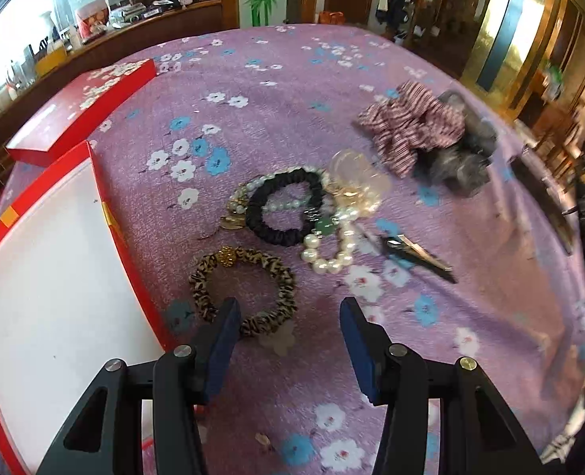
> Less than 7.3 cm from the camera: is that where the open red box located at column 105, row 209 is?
no
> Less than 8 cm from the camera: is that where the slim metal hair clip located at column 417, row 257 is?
no
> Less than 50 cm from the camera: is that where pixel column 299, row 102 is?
yes
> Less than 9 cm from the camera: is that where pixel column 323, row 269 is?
no
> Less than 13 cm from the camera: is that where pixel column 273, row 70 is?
no
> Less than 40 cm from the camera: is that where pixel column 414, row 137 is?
yes
